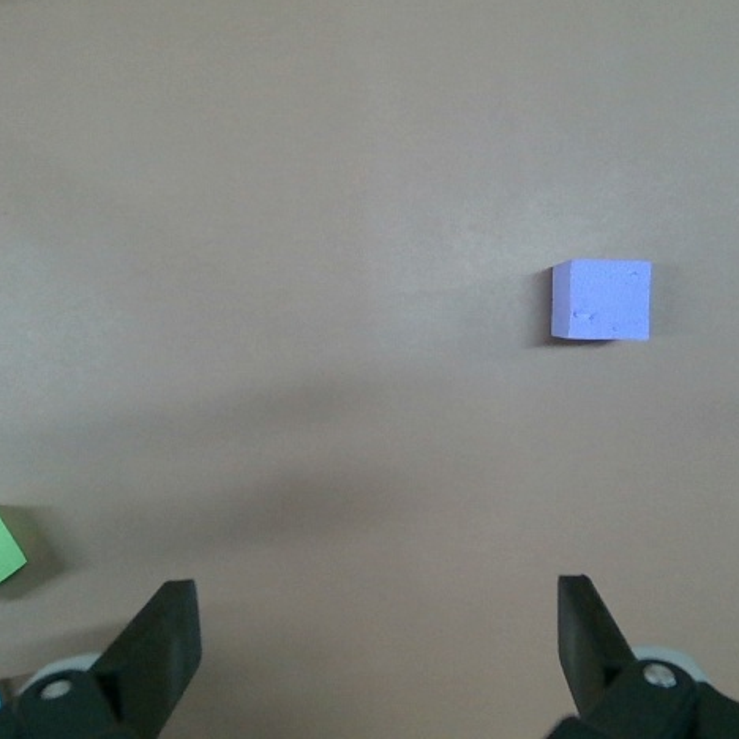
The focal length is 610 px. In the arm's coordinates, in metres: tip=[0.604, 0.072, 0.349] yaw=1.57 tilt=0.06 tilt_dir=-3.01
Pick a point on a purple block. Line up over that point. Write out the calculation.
Purple block: at (600, 296)
Where the gripper would land: (407, 410)
Error right in the picture ≈ 0.146 m
Error up in the picture ≈ 0.090 m
Picture right, in the arm's axes = (cos(yaw), sin(yaw)) = (cos(1.57), sin(1.57)) = (0.001, 1.000)
Picture up, in the arm's axes = (-sin(yaw), cos(yaw)) = (-1.000, 0.001)
Move = error right × picture right + error up × picture up = 0.146 × (0.001, 1.000) + 0.090 × (-1.000, 0.001) = (-0.090, 0.146) m
Goal = tip + move = (0.604, 0.072) + (-0.090, 0.146) = (0.514, 0.218) m
Distance to move = √((-0.090)² + 0.146²) = 0.172 m
Lined up before the move (within 0.02 m)? 0.172 ≥ 0.02, so no
